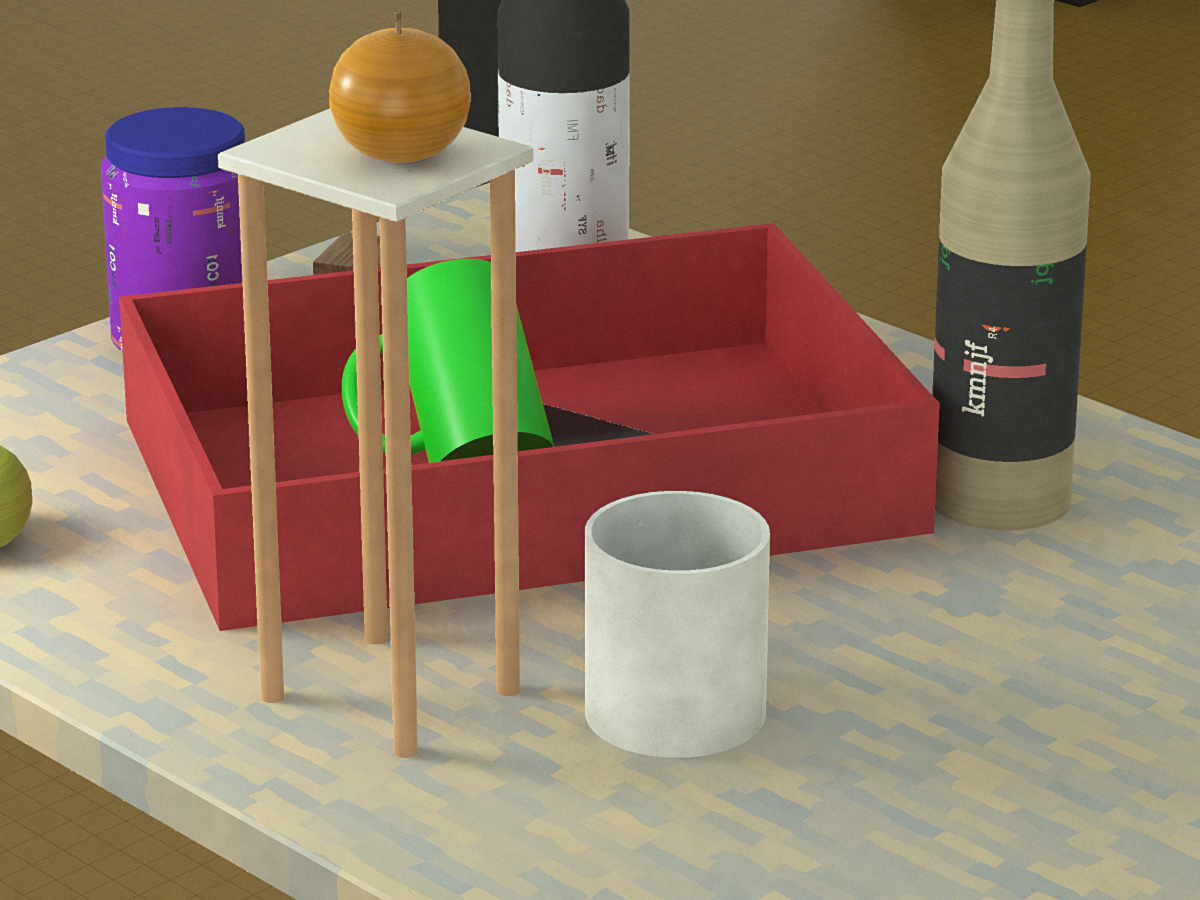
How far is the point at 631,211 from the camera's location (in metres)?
4.35

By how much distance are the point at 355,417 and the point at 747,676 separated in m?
0.33

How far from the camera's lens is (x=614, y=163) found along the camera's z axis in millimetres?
2165

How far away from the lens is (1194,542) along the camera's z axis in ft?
6.40

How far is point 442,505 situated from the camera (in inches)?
73.61

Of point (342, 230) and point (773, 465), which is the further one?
point (342, 230)

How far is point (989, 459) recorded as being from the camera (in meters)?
1.95

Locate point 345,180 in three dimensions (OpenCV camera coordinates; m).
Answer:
(-0.112, -0.119, 1.650)

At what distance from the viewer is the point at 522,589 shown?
1903 mm

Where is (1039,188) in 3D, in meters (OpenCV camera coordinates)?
(0.221, -0.132, 1.885)

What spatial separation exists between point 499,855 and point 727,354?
1.834 ft

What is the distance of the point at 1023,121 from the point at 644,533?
0.30 metres

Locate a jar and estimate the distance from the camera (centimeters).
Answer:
(169,204), 210.3 centimeters

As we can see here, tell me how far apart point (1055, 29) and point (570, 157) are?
288.0 centimetres

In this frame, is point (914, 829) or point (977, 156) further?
point (977, 156)

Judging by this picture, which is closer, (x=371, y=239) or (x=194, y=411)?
(x=371, y=239)

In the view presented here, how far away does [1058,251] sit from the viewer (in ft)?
6.24

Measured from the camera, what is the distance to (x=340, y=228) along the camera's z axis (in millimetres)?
4300
